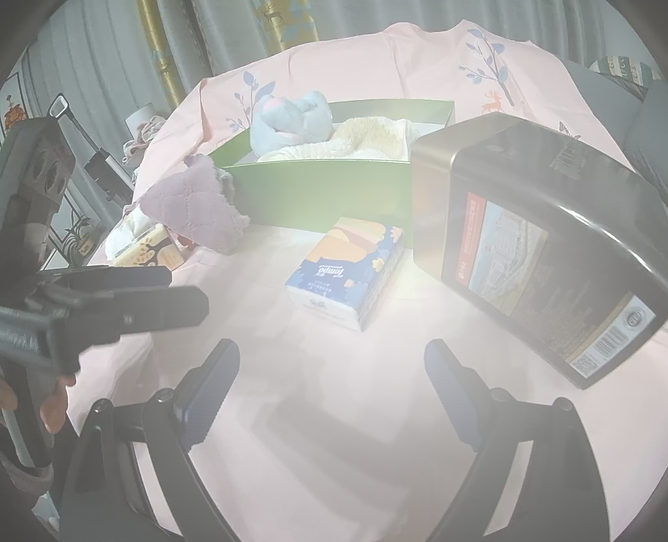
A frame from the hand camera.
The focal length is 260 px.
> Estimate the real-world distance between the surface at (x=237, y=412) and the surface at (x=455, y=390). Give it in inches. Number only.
4.6
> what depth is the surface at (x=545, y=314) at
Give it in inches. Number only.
3.5
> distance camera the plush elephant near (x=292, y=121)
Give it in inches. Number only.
8.2
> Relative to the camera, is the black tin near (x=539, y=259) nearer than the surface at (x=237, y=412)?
yes
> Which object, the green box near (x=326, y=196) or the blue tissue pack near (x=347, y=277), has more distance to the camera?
green box
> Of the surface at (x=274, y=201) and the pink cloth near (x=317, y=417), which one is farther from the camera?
surface at (x=274, y=201)
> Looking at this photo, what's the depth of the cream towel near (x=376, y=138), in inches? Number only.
9.4
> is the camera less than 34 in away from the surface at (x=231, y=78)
yes
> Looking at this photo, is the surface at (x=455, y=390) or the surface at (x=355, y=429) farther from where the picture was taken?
surface at (x=355, y=429)
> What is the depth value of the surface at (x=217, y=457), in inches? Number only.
4.1
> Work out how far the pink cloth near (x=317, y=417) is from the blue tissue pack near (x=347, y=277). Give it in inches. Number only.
3.1
